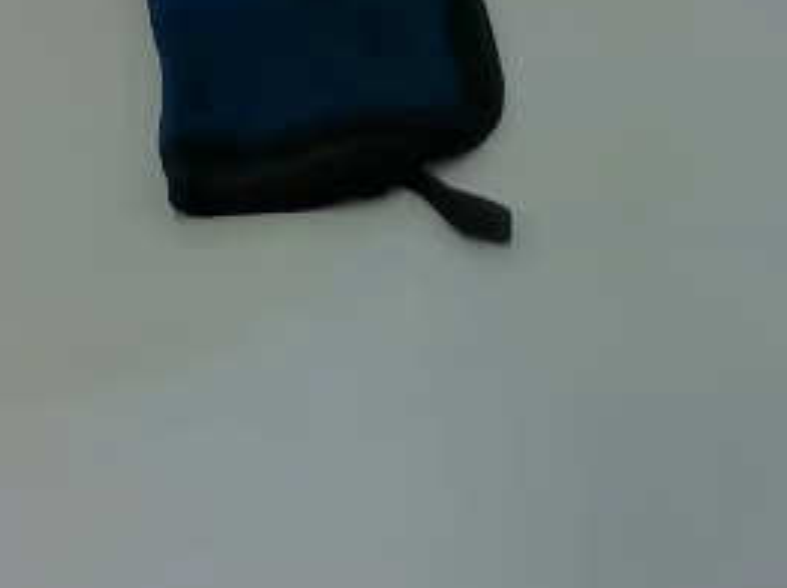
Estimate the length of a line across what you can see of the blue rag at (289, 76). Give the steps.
Real size ≈ 10.6 cm
Edges: (162, 85), (500, 63)
Size in pixels = √((500 - 162)² + (85 - 63)²) = 339 px
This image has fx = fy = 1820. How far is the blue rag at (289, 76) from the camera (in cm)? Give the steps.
Distance from the camera = focal length × real size / size in pixels = 1820 × 10.6 / 339 = 56.9 cm
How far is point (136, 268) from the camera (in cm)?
55.1
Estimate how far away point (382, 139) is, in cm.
55.8
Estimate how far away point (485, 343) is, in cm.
52.8
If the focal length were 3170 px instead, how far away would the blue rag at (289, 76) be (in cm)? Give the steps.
Distance from the camera = focal length × real size / size in pixels = 3170 × 10.6 / 339 = 99.1 cm
